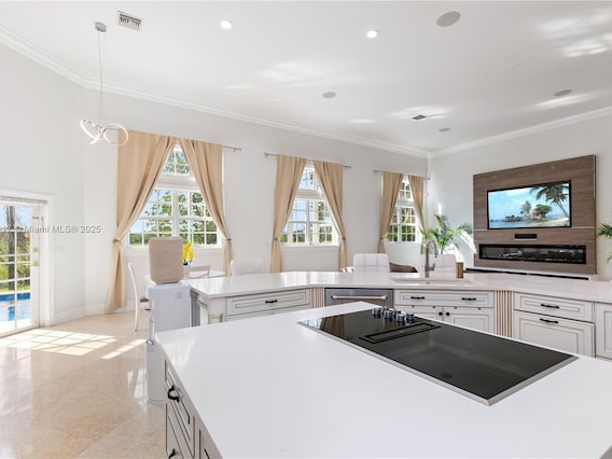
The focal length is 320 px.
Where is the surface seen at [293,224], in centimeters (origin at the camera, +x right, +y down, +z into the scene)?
(-26, -10, 670)

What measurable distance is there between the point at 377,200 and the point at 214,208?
4.02 meters

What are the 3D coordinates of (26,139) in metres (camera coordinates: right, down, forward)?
(-3.54, -1.14, 4.02)

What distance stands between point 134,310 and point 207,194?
218 centimetres

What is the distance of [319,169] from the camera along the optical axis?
674cm

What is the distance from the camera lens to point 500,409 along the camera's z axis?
2.45ft

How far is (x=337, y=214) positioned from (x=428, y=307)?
4.41 metres

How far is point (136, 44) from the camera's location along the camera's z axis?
3.78 metres

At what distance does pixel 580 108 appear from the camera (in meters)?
5.60

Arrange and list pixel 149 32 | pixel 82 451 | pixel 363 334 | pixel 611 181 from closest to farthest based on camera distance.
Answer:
pixel 363 334, pixel 82 451, pixel 149 32, pixel 611 181

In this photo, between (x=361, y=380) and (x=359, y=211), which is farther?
(x=359, y=211)

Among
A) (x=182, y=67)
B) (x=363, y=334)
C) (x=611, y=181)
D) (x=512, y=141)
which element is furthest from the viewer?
(x=512, y=141)

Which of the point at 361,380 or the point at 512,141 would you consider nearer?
the point at 361,380

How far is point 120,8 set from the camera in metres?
3.19

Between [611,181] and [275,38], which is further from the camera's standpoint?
[611,181]

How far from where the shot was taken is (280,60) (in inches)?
162

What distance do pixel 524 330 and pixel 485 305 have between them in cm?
31

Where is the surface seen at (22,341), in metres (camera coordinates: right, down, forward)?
(-3.33, 1.31, 3.73)

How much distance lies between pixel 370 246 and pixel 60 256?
232 inches

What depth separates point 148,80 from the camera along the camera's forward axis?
15.3 feet

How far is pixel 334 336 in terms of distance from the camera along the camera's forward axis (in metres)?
1.29

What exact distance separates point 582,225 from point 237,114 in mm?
6651

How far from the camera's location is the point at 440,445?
0.62 metres
